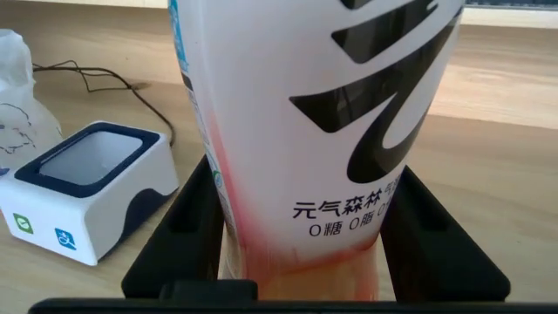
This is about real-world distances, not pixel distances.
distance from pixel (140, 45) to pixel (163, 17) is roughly 3.5 in
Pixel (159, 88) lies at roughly 22.7 in from the camera.
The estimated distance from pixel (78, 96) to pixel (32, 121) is 10.0 in.
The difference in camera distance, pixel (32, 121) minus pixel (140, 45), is -10.5 in.
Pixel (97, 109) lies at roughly 19.9 in from the camera.
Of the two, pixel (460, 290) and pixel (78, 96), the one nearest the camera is pixel (460, 290).
